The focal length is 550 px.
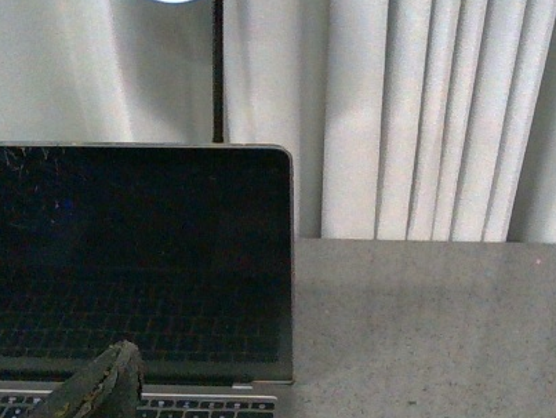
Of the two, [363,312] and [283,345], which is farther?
[363,312]

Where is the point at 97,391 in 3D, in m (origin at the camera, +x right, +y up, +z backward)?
(-0.027, -0.027, -0.082)

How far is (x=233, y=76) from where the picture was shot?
1.763 feet

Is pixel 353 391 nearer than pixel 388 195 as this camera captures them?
Yes

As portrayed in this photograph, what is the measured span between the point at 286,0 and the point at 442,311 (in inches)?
12.81

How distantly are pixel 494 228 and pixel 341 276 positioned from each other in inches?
7.75

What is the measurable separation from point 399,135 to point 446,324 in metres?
0.197

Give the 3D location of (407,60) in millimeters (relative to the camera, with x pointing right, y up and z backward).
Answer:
(123, 140, -519)

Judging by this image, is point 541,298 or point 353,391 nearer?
point 353,391

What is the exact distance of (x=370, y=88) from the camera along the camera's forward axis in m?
0.536

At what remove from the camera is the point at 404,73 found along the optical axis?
52.7 centimetres

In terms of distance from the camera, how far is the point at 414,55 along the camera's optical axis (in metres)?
0.515

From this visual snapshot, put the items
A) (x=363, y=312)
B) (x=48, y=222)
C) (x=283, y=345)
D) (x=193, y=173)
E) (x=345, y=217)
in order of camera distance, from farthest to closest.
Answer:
(x=345, y=217) > (x=363, y=312) > (x=283, y=345) > (x=48, y=222) > (x=193, y=173)

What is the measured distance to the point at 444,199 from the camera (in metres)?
0.605

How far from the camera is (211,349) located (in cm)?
41.3

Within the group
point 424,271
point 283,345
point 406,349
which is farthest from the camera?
point 424,271

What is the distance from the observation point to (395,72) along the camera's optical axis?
1.738 feet

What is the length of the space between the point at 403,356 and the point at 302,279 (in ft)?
0.469

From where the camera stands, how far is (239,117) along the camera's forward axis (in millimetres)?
561

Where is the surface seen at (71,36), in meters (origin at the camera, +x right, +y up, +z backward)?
(-0.215, 0.179, -0.591)

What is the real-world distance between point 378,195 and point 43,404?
0.553 meters

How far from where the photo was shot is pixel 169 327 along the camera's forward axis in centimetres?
40.2

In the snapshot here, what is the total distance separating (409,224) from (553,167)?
0.171 m
